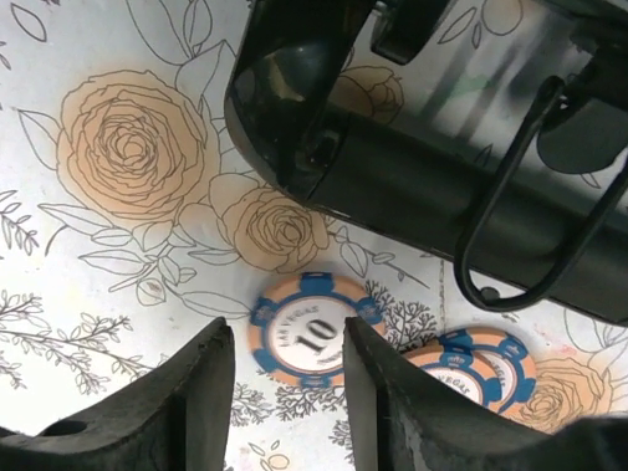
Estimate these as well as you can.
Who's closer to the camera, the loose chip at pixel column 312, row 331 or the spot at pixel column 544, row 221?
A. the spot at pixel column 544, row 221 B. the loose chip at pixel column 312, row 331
A. the spot at pixel column 544, row 221

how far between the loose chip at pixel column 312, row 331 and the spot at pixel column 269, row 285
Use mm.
19mm

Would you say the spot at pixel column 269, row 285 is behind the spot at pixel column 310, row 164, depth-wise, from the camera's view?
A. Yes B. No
A. Yes

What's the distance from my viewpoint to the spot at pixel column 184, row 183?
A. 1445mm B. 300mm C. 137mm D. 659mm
C. 137mm

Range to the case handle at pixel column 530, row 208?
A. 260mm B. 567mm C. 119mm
C. 119mm

